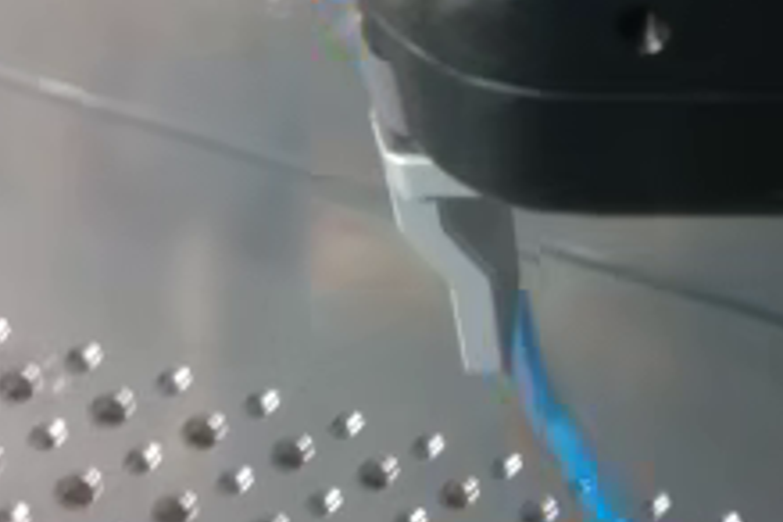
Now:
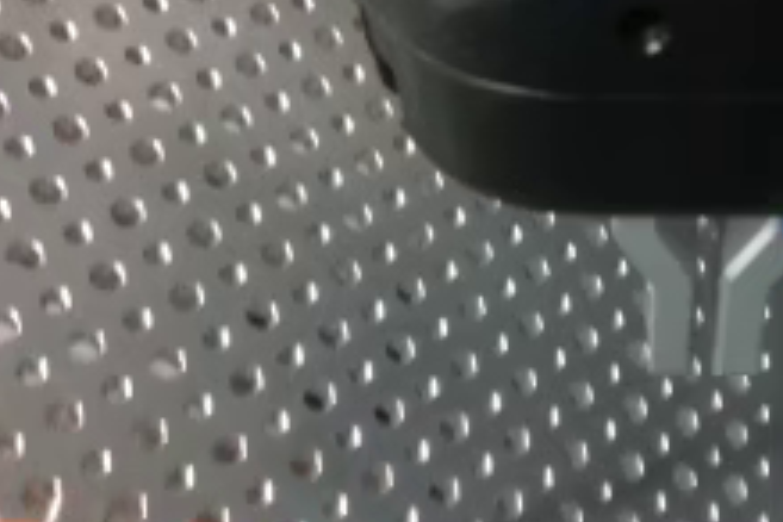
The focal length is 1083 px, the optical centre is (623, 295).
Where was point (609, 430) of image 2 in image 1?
out of view
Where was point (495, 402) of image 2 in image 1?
out of view
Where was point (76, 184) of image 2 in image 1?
out of view
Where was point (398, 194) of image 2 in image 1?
out of view
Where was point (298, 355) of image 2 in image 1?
out of view
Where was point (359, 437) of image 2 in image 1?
out of view
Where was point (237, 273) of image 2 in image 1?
out of view
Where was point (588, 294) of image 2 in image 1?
out of view
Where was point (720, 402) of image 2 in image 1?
out of view
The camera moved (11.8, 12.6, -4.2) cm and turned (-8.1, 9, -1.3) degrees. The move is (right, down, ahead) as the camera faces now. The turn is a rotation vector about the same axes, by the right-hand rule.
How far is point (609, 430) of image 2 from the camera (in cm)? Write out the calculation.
Same point in image 1: out of view, so can't triangulate
Estimated depth ≈ 34.8 cm
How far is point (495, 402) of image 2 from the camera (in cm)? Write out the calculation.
Same point in image 1: out of view, so can't triangulate
Estimated depth ≈ 33.2 cm
